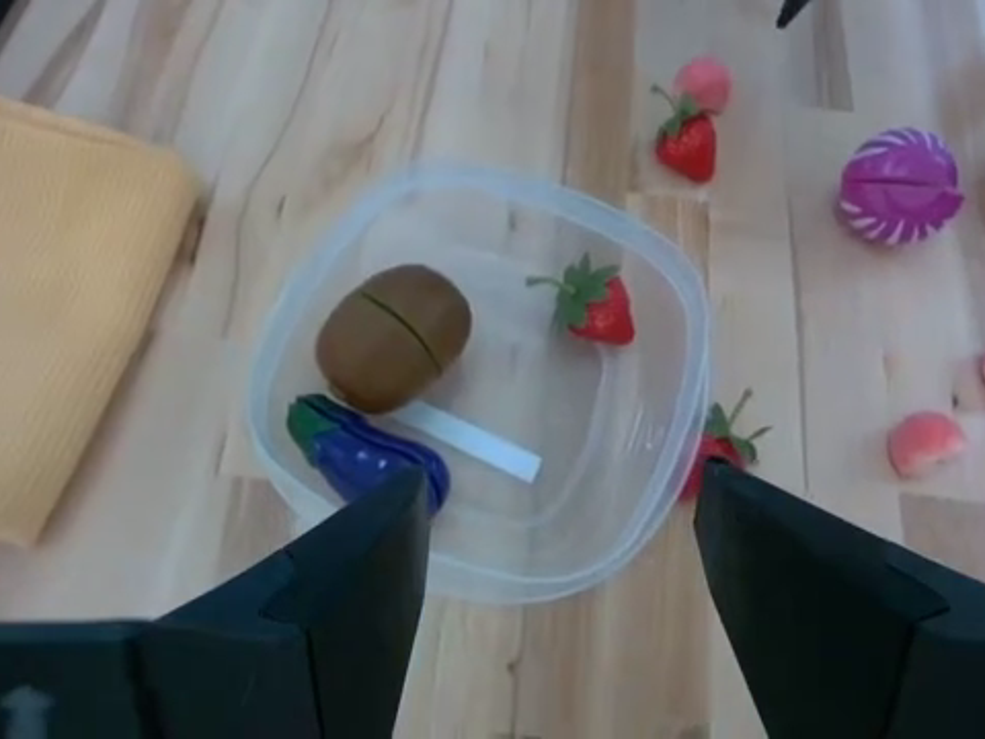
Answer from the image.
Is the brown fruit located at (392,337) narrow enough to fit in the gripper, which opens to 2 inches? no
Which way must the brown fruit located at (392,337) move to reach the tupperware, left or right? right
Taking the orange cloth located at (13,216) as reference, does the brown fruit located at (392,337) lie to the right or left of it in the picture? right
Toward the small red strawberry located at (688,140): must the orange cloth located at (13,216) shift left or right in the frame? right
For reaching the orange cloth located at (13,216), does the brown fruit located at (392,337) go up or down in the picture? up
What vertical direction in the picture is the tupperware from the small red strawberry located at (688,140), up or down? down
